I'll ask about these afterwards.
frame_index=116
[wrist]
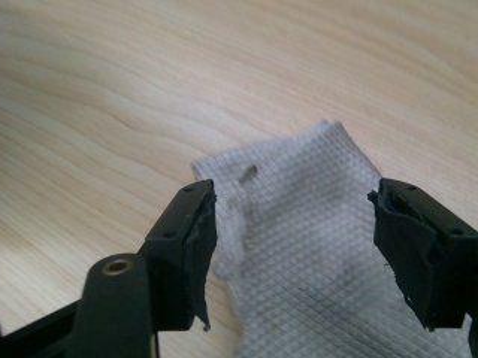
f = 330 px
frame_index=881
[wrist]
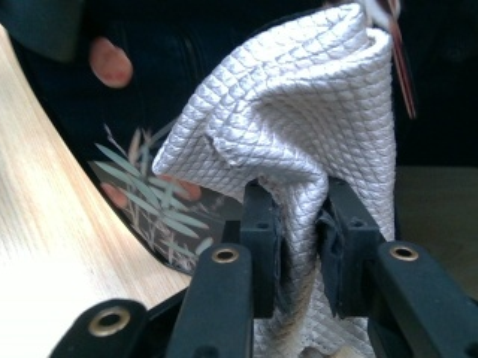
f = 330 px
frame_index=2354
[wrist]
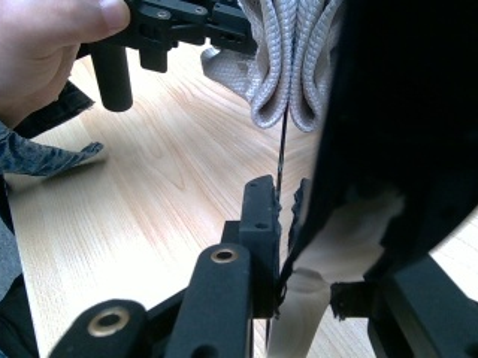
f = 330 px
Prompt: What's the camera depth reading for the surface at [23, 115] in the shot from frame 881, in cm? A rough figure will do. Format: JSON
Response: {"value_cm": 24}

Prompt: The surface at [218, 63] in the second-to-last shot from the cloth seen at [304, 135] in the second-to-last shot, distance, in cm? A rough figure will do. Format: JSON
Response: {"value_cm": 3}

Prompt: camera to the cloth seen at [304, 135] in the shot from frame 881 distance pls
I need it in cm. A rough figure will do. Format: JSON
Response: {"value_cm": 8}

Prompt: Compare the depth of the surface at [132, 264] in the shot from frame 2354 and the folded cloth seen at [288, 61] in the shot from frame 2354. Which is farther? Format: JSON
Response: {"value": "surface at [132, 264] in the shot from frame 2354"}

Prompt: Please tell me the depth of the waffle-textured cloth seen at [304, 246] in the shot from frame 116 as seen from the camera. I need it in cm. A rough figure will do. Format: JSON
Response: {"value_cm": 12}

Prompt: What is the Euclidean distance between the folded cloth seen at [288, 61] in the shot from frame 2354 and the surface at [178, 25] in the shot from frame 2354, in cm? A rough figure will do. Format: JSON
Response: {"value_cm": 7}

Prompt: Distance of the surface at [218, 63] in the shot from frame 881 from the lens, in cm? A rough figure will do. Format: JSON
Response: {"value_cm": 8}

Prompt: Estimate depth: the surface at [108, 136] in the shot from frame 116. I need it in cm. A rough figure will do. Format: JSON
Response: {"value_cm": 17}

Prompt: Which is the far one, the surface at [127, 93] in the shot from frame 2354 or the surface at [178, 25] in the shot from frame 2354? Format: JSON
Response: {"value": "surface at [127, 93] in the shot from frame 2354"}

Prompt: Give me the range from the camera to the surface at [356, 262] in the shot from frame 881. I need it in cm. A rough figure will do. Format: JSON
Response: {"value_cm": 7}

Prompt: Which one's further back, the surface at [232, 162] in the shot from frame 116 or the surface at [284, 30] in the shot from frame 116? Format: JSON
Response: {"value": "surface at [284, 30] in the shot from frame 116"}

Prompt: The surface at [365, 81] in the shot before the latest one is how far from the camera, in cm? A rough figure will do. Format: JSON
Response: {"value_cm": 7}

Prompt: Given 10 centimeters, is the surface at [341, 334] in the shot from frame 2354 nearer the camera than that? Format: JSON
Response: {"value": false}

